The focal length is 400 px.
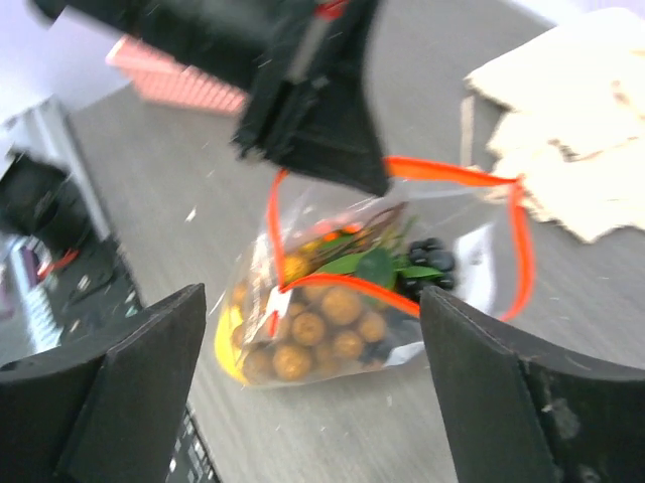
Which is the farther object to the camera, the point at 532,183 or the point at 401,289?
the point at 532,183

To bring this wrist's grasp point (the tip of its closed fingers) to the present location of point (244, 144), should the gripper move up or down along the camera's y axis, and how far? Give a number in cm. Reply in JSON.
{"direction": "up", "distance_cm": 6.6}

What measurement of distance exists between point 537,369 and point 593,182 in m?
0.445

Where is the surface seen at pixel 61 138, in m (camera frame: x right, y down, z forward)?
(-0.410, -0.173, 0.629)

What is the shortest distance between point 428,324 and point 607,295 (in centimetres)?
37.0

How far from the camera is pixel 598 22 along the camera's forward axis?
1.669 feet

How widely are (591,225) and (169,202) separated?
510mm

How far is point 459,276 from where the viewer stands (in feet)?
1.014

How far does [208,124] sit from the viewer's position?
596 mm

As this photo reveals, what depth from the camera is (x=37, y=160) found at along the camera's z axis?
43.9 cm

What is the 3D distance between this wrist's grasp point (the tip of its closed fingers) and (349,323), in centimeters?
14.2

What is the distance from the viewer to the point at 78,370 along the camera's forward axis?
7.1cm

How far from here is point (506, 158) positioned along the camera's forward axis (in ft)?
1.514

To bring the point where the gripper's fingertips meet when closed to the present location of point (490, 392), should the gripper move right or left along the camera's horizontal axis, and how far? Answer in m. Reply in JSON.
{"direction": "right", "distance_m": 0.042}

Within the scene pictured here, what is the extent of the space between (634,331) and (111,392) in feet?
1.534

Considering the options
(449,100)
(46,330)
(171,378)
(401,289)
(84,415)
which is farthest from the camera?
(449,100)

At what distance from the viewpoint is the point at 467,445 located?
4.09 inches

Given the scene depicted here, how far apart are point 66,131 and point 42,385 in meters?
0.712

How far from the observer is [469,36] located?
0.602m

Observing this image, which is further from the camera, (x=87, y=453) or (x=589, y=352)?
(x=589, y=352)

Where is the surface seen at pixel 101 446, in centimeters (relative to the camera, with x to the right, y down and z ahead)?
(-4.3, 4.0, 7.8)

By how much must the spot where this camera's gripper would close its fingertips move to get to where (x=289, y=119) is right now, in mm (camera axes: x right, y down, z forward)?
(-11, -80, 45)

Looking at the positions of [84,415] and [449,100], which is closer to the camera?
[84,415]

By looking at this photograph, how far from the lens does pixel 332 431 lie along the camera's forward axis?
1.255ft

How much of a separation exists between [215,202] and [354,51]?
1.250 feet

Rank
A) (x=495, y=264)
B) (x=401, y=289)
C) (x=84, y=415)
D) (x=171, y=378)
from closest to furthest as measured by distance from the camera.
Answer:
1. (x=84, y=415)
2. (x=171, y=378)
3. (x=401, y=289)
4. (x=495, y=264)

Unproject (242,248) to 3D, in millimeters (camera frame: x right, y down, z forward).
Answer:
(-92, 2, 490)
